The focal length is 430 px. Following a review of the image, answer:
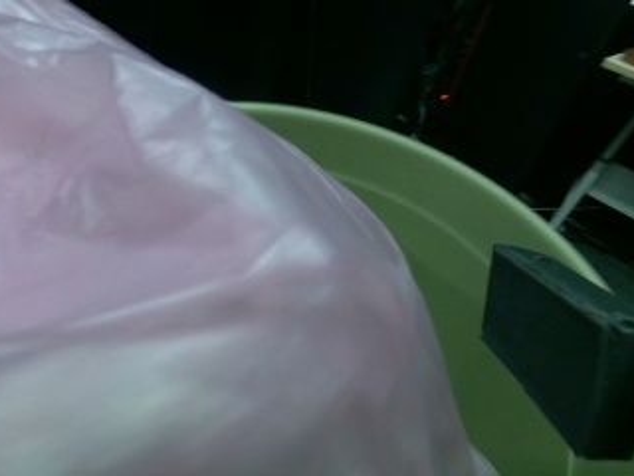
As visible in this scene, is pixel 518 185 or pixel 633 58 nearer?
pixel 633 58

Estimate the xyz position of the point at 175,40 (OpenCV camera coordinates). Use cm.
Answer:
(-41.9, -58.3, 125.0)

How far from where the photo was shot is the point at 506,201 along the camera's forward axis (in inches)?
8.16

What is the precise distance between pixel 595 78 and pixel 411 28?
591 millimetres

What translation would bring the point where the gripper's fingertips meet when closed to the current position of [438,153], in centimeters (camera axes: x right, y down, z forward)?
(5.8, -5.0, 11.0)

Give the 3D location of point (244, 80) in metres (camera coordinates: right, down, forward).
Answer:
(-0.252, -0.546, 1.483)

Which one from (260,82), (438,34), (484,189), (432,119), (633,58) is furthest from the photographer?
(432,119)

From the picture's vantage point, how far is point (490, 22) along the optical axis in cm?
175.6

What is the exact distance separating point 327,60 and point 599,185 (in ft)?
3.63

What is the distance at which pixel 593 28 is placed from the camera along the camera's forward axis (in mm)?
1311

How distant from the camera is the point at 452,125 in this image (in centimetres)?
199.7

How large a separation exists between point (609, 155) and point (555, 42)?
0.45 meters

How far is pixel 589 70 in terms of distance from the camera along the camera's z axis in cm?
133.4

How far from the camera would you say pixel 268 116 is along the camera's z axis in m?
0.21

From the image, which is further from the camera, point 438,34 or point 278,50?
point 438,34

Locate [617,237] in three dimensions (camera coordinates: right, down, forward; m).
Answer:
(1.259, -0.004, 1.855)

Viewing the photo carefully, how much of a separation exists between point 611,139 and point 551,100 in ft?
1.05

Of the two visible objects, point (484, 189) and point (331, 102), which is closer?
point (484, 189)

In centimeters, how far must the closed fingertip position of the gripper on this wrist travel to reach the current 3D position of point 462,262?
13.5

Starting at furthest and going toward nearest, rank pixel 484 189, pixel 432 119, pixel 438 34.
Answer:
pixel 432 119 → pixel 438 34 → pixel 484 189

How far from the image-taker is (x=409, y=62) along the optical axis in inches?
55.86

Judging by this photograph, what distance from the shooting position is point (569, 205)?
5.565 ft

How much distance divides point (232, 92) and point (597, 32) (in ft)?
3.74

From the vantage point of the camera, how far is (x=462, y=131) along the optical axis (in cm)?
192.5

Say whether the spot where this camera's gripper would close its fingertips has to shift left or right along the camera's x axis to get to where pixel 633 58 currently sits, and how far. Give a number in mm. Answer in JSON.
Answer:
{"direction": "right", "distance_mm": 852}

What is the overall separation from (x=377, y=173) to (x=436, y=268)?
6.1 centimetres
